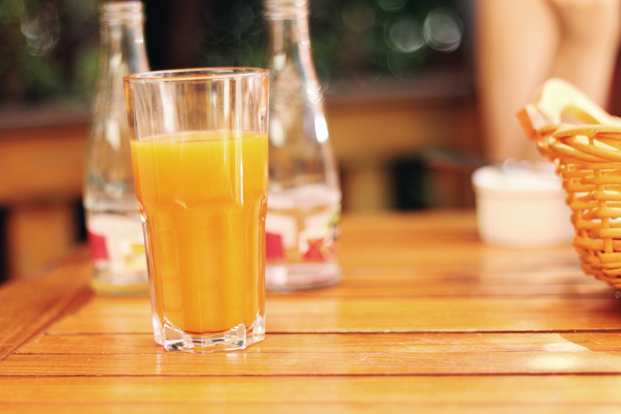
Could you check which is nearer to the camera, the thick glass base near column 211, row 339 or the bottle label near column 300, row 237? -> The thick glass base
Tell which is farther away: the drinking glass near column 203, row 202 or the white ceramic jar. -> The white ceramic jar
Camera-to-glass rim range? -> 614 mm
Pick the nearer of the surface at column 261, row 103 and the surface at column 563, row 93. -> The surface at column 261, row 103
